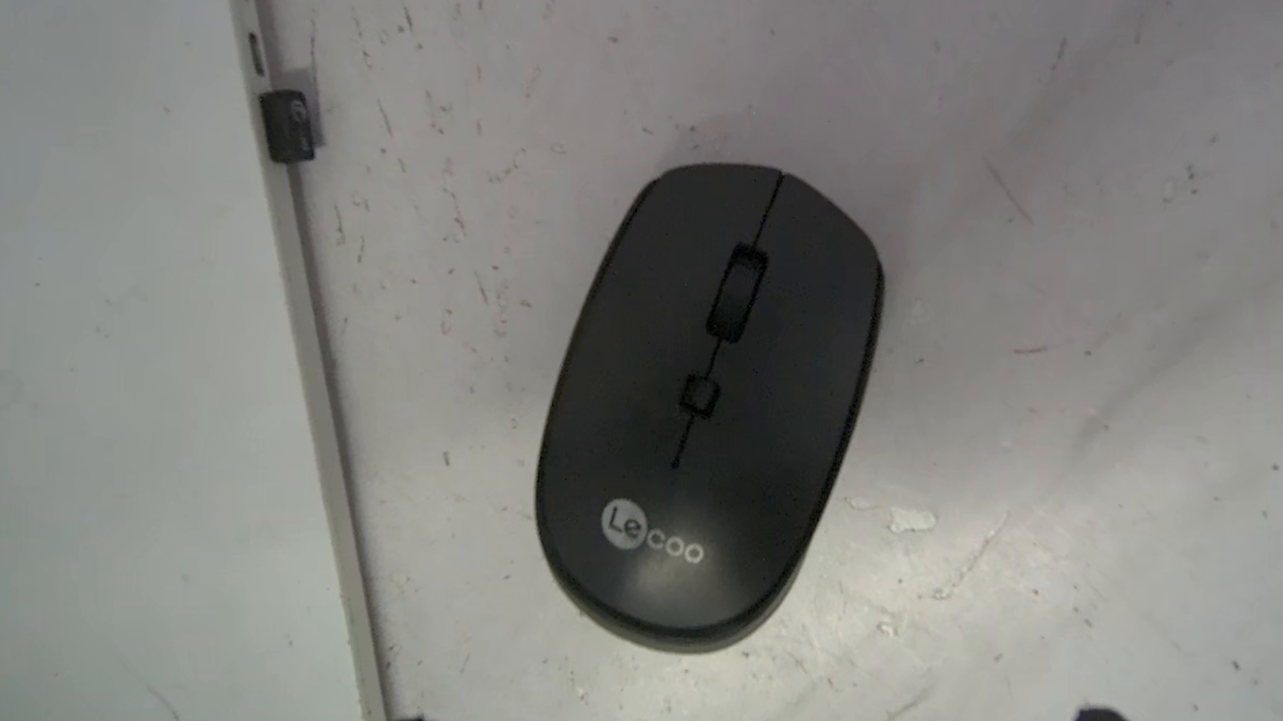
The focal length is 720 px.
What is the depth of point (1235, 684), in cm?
15.4
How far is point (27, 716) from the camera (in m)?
0.190
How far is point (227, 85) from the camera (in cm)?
15.6
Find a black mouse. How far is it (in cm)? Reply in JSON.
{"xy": [720, 352], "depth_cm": 13.6}
